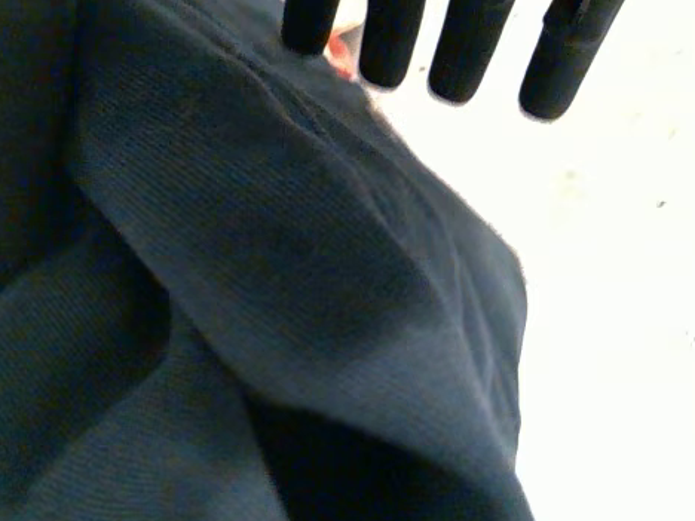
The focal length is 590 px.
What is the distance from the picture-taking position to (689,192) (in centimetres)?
59.5

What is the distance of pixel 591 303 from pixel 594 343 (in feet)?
0.136

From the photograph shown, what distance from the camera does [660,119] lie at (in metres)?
0.608

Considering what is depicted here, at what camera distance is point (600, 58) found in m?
0.634

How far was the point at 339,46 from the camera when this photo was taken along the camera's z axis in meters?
0.725

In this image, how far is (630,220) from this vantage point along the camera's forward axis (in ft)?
2.030

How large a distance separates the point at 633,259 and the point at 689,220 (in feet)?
0.206

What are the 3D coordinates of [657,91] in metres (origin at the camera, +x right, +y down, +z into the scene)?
(0.316, -0.174, 0.608)

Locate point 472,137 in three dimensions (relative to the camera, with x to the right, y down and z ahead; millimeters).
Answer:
(148, -146, 698)

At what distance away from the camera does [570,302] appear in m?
0.644

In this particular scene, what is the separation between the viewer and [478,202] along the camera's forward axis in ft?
2.276

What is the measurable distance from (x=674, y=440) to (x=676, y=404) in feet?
0.113

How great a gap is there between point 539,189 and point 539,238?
55 mm

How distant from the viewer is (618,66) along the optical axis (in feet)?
2.051

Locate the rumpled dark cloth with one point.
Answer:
[284,322]
